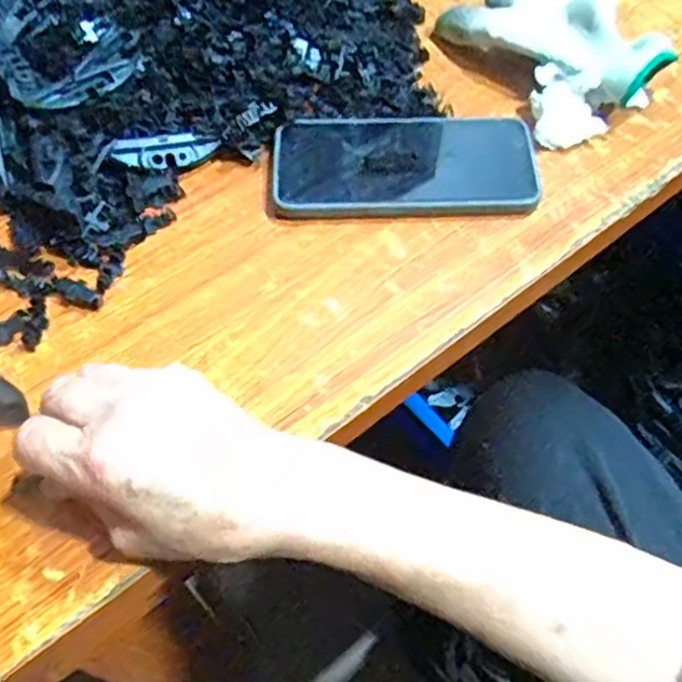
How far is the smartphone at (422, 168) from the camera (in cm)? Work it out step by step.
Edge pixels: (271, 170), (536, 164)
Actual size parallel to the image plane ≈ 16.6 cm
Size in pixels = √((536 − 271)² + (170 − 164)²) = 265 px
Focal length ≈ 720 px
Depth = focal length × actual size / size in pixels = 720 × 16.6 / 265 = 45.1 cm
